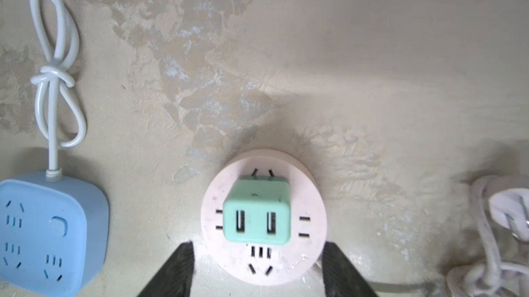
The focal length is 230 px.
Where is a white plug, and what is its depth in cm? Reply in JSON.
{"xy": [523, 200], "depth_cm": 15.7}
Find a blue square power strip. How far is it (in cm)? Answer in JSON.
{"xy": [49, 219], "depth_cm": 20.0}
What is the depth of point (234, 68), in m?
0.198
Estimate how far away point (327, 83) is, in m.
0.191
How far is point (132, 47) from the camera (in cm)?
20.6
